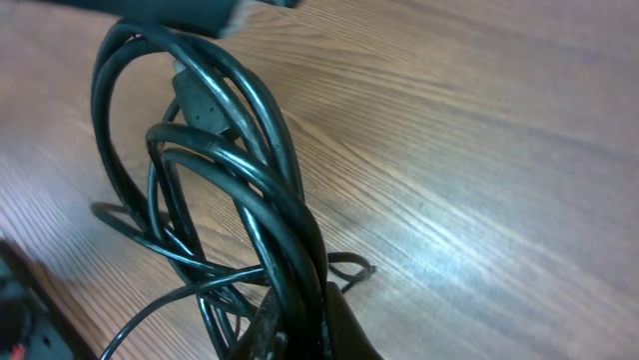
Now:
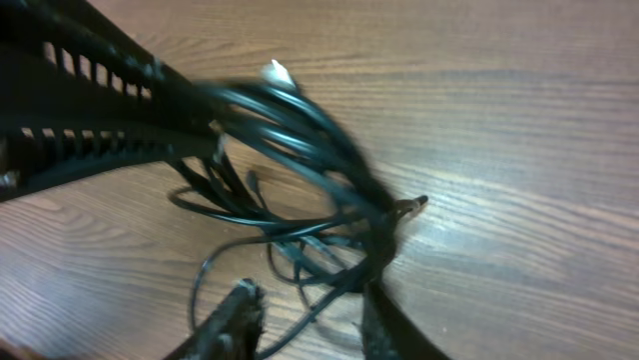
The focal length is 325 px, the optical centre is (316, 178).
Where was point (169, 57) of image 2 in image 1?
[254, 30]
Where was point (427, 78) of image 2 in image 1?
[514, 130]
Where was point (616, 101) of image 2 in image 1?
out of view
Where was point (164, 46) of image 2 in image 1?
[254, 18]
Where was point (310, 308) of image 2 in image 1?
hidden
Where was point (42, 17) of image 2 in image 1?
moved
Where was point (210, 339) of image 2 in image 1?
on the gripper
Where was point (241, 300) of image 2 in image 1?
on the gripper
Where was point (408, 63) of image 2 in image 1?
[498, 109]
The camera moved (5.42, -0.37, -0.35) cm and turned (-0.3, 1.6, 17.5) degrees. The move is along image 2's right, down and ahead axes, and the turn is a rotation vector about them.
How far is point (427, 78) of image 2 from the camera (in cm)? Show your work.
Same point in image 1: (514, 130)
Lens distortion: small
Corrected for the turn = (514, 130) rotated by (0.3, -1.6, -17.5) degrees = (479, 74)
Shift in x = 479 - 427 = 52 px
Pixels from centre = 479 - 316 = 163 px
Depth = (focal length * move right - pixels from centre * move ahead) / shift = (325 * 5.42 - 163 * (-0.35)) / 52 = (1761.5 - (-57.05)) / 52 = 1818.55 / 52 = 35.0 cm
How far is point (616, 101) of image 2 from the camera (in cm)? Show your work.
Same point in image 1: out of view, so can't triangulate
Depth: about 28.9 cm
